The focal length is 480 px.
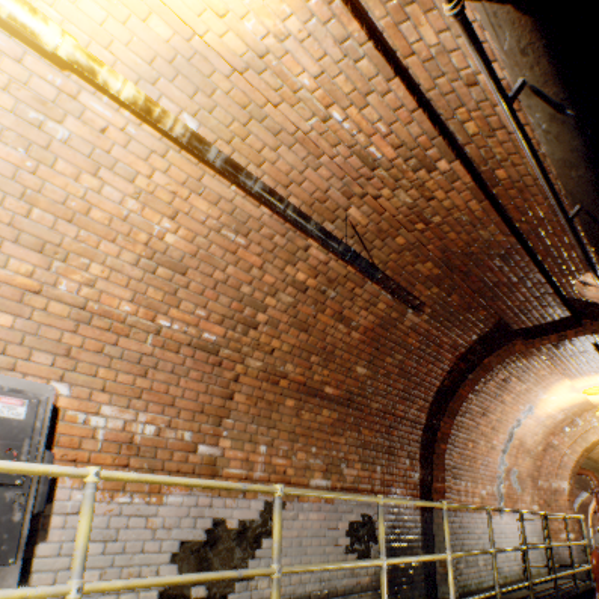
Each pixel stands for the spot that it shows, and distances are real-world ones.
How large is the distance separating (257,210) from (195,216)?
0.53 metres

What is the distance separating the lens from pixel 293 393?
538 cm

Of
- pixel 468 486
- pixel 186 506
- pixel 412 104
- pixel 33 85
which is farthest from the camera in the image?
pixel 468 486

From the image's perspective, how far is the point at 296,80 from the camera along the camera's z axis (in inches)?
135

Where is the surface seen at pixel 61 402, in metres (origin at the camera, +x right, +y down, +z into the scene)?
(-1.72, 0.78, 3.69)

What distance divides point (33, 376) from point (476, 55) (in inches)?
134

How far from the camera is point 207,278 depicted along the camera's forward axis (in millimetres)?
4464

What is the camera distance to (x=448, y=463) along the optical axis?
7470 millimetres

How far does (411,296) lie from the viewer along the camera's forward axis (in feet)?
19.2

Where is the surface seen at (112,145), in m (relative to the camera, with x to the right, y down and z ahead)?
(-1.25, -1.01, 3.66)

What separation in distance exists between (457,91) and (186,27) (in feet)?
5.91

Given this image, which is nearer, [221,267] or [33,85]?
[33,85]

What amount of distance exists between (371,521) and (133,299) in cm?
406

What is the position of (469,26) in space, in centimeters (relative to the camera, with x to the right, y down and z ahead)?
(60, -93, 176)

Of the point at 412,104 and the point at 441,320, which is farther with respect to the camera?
the point at 441,320

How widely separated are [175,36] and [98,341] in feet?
7.19

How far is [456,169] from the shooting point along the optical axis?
405cm

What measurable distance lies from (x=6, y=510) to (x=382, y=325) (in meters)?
4.21

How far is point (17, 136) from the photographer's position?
3403 millimetres

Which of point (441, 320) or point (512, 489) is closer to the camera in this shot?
point (441, 320)

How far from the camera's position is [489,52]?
10.1 feet

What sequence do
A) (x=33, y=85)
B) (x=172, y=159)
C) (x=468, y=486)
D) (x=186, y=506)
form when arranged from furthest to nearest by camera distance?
(x=468, y=486) → (x=186, y=506) → (x=172, y=159) → (x=33, y=85)

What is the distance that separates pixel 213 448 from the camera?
453cm
